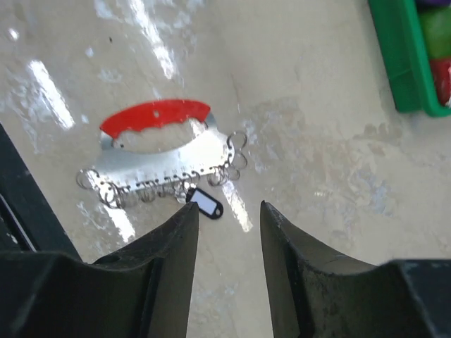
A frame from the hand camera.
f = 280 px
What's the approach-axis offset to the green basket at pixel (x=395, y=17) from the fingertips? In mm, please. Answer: 259 millimeters
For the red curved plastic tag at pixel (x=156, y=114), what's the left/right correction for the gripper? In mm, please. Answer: 81 millimeters to the left
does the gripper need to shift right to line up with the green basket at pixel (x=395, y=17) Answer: yes
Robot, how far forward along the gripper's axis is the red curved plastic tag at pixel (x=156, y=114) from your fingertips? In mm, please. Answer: 162 millimeters
